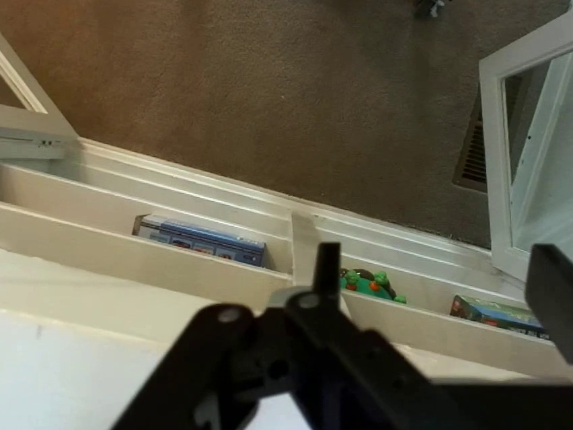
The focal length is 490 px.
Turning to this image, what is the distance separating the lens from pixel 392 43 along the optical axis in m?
1.185

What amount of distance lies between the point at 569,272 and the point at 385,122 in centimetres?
112.0

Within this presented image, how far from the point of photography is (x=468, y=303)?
0.795 meters

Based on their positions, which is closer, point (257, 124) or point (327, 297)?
point (327, 297)

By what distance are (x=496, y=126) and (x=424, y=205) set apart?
0.265 meters

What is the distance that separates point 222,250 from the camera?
30.94 inches

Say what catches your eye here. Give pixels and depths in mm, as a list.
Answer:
- carpet (246, 109): 1214 mm
- low shelves (78, 239): 562 mm

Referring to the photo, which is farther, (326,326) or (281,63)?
(281,63)

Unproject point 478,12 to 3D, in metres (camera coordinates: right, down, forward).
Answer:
(0.473, -0.500, 1.174)

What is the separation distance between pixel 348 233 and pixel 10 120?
2.302ft

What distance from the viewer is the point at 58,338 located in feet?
0.569

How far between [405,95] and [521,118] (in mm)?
295

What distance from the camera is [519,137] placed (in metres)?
1.181

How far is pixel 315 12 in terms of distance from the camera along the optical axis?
1.181 metres

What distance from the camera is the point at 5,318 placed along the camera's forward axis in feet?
0.567

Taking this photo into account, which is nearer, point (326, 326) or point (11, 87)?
point (326, 326)

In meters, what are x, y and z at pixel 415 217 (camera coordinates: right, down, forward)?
(0.334, 0.005, 1.243)

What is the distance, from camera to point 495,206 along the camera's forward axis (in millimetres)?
1143
